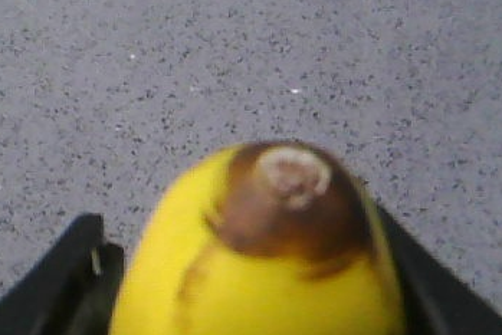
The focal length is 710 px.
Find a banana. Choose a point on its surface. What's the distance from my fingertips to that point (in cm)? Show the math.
Where the fingertips would meet: pixel (235, 263), depth ≈ 11.7 cm
Banana: pixel (258, 317), depth ≈ 7.3 cm
Ahead = object depth - fingertip depth = 7.3 - 11.7 = -4.4 cm
Right of the fingertips ≈ 0.1 cm
Down from the fingertips ≈ -0.6 cm
Total distance = √(ahead² + right² + down²) = √((-4.4)² + 0.1² + (-0.6)²) = 4.4 cm
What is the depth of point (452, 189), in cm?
30.1
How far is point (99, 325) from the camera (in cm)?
8.0
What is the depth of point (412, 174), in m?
0.309
